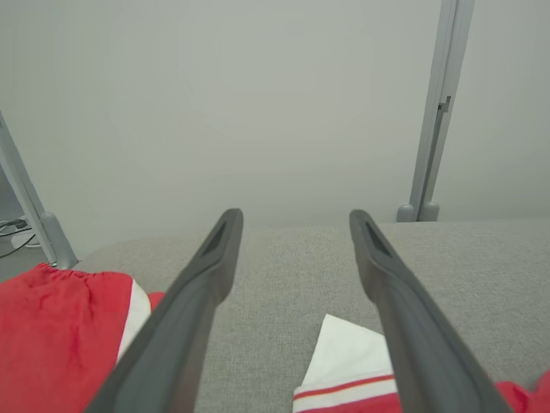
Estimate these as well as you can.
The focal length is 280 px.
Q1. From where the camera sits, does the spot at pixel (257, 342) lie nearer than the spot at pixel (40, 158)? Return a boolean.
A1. true

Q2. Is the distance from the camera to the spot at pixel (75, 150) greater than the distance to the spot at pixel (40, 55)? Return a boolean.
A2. true

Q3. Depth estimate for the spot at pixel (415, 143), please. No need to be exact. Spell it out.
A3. sixty-one centimetres

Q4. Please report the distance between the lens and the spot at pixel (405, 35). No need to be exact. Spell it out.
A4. fifty-one centimetres

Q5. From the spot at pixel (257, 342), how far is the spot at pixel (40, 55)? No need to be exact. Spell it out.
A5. seventy-three centimetres

